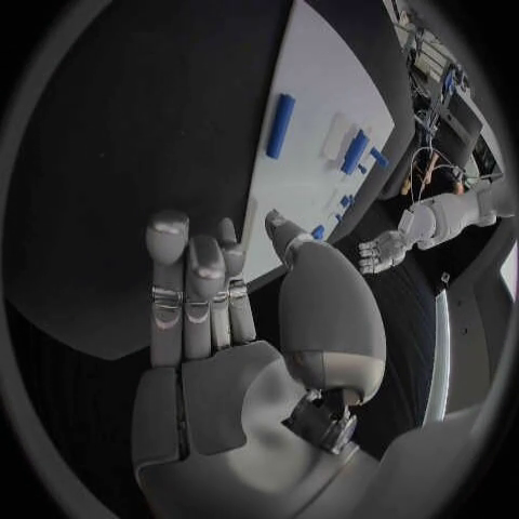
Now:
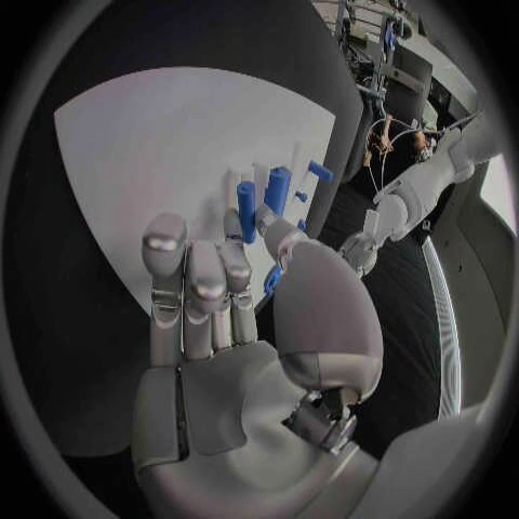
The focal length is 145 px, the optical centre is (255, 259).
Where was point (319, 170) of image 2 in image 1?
[378, 155]
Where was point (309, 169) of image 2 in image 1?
[371, 151]
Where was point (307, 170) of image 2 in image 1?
[369, 152]
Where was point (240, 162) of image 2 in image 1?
[343, 110]
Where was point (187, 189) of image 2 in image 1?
[319, 101]
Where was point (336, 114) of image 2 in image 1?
[395, 122]
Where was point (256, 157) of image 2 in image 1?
[350, 114]
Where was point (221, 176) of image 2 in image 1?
[333, 110]
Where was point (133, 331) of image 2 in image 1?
[230, 181]
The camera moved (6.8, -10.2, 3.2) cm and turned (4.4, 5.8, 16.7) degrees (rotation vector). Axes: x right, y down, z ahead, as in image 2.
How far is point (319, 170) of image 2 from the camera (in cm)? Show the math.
Same point in image 1: (378, 155)
Lens distortion: too large to triangulate
Estimated depth ≈ 20.6 cm
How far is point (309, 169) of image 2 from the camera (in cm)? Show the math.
Same point in image 1: (371, 151)
Lens distortion: too large to triangulate
Estimated depth ≈ 22.1 cm
